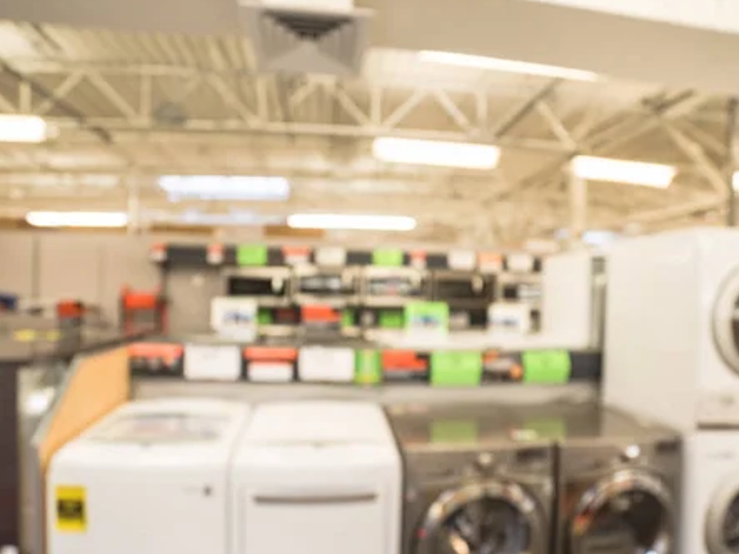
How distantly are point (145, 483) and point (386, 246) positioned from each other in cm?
286

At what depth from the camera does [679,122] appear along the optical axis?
539cm

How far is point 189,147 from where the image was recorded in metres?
7.39

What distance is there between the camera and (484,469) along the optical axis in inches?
69.7

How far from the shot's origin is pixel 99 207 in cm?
988

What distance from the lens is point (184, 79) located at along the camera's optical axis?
5249mm

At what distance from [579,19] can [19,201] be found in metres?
11.4

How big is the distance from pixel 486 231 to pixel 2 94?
28.5ft

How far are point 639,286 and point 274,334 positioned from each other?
2053 mm

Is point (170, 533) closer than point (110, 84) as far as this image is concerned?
Yes

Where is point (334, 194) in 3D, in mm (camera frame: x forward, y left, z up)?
(9404, 708, 1680)

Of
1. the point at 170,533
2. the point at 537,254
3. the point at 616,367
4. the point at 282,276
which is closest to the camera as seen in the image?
the point at 170,533

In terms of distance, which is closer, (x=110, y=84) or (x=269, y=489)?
(x=269, y=489)

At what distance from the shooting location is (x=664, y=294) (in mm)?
2110

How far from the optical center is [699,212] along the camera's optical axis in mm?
7633

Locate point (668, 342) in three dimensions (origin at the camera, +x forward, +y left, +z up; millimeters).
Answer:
(2089, -1408, -313)

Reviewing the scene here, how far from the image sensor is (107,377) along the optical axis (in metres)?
2.13

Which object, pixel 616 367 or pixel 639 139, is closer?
pixel 616 367

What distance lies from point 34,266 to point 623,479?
4529 millimetres

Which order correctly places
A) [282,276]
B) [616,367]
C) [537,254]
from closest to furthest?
[616,367]
[537,254]
[282,276]

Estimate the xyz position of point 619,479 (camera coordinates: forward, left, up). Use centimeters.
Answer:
(184, -105, -85)

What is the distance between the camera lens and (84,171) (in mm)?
8020

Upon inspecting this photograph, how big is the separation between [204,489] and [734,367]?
2287 millimetres
